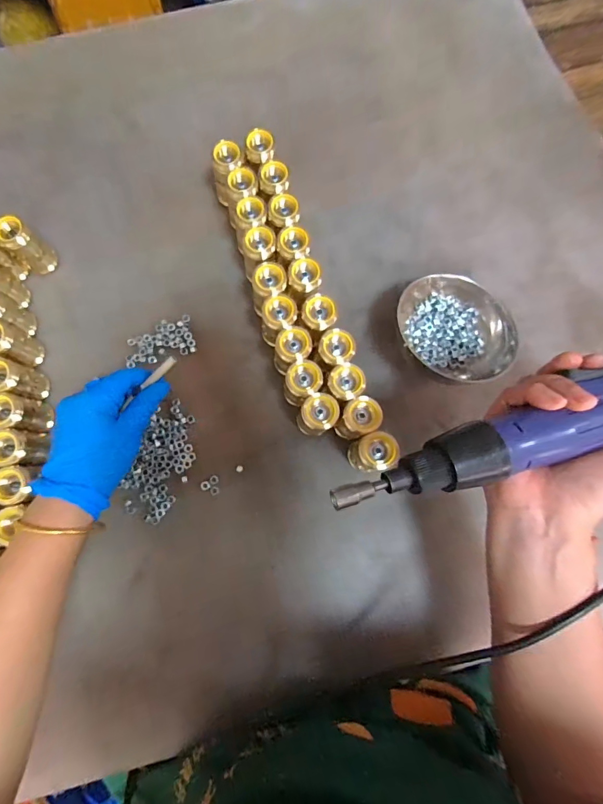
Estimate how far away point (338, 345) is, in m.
0.334
